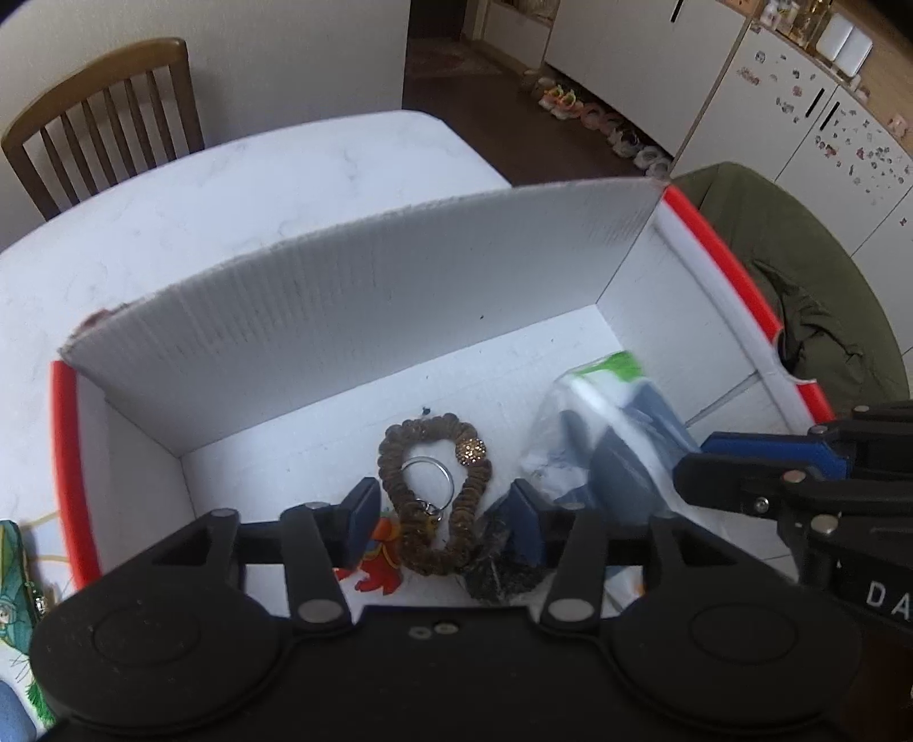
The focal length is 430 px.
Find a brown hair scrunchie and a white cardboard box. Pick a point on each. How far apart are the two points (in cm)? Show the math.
Brown hair scrunchie: at (416, 552), depth ≈ 16.8 cm
White cardboard box: at (251, 387), depth ≈ 17.9 cm
Difference across the image ≈ 10.2 cm
Depth difference = 17.9 − 16.8 = 1.1 cm
Total distance = √(difference across the image² + depth difference²) = √(10.2² + 1.1²) = 10.3 cm
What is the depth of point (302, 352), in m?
0.18
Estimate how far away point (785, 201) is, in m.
0.38
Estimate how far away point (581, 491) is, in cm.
16.7
